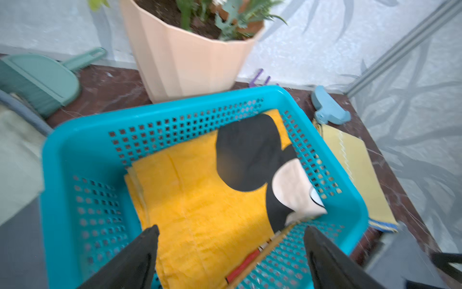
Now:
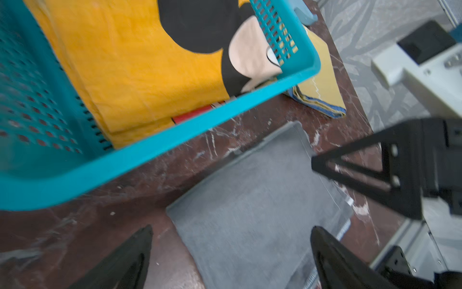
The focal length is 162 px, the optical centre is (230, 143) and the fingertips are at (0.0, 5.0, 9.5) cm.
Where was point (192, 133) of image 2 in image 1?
out of view
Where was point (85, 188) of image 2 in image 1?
out of view
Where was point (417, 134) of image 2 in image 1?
out of view
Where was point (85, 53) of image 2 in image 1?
[161, 220]
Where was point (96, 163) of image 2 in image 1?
out of view
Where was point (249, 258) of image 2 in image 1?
out of view
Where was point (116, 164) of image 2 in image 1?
out of view
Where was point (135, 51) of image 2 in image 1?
[197, 205]
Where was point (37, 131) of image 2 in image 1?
out of view
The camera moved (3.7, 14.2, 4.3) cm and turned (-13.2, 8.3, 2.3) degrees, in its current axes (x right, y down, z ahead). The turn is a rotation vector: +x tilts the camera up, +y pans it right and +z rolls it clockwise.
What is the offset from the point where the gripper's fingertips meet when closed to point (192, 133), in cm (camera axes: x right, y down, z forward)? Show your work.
Same point in image 1: out of view, so can't triangulate
Estimated depth ≈ 12.5 cm
Right of the camera = (x − centre x) × depth ÷ focal length = (192 − 230) × 12.5 ÷ 162 = -2.9 cm
Down from the camera = (y − centre y) × depth ÷ focal length = (133 − 143) × 12.5 ÷ 162 = -0.8 cm
Offset = (right, down, depth) − fingertips = (-2.9, -0.8, 12.5) − (0.0, 5.0, 9.5) = (-2.9, -5.8, 3.0) cm
Between the fingers? no
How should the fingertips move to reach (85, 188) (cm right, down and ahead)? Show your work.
Same point in image 1: out of view, so can't triangulate
Estimated depth ≈ 8.8 cm
Right of the camera = (x − centre x) × depth ÷ focal length = (85 − 230) × 8.8 ÷ 162 = -7.9 cm
Down from the camera = (y − centre y) × depth ÷ focal length = (188 − 143) × 8.8 ÷ 162 = 2.4 cm
Offset = (right, down, depth) − fingertips = (-7.9, 2.4, 8.8) − (0.0, 5.0, 9.5) = (-7.9, -2.6, -0.7) cm
Between the fingers? no
